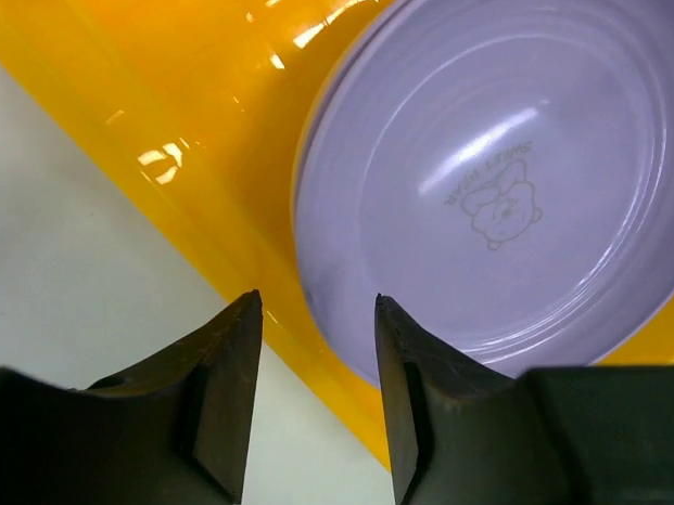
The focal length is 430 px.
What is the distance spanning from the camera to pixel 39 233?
20.0 centimetres

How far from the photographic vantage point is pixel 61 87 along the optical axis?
0.422 feet

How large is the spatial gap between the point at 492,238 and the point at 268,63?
0.425ft

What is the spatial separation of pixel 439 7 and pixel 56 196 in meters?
0.180

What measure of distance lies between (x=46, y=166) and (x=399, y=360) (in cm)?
18.4

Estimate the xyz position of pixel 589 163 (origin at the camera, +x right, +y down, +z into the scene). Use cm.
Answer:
(11.6, -4.1, 19.2)

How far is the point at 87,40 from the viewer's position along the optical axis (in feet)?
0.523

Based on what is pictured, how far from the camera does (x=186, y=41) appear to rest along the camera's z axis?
178 mm

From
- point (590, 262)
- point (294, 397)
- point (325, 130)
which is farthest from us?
point (294, 397)

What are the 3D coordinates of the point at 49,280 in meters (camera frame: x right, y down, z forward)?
(-0.142, 0.014, 0.210)

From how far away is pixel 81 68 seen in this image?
0.469ft

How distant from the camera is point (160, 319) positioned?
0.753 feet

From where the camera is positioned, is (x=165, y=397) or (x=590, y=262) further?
(x=590, y=262)

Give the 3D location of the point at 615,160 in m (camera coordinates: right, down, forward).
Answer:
(0.129, -0.043, 0.194)

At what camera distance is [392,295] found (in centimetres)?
19.6

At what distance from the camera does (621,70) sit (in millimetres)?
174

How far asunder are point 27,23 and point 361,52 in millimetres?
102

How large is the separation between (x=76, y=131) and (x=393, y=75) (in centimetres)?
10.5

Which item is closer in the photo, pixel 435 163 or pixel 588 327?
pixel 435 163

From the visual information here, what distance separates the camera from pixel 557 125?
0.181m

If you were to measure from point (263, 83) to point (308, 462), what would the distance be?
0.807ft

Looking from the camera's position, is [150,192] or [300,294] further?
[300,294]

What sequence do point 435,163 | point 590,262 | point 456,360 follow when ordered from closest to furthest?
1. point 456,360
2. point 435,163
3. point 590,262
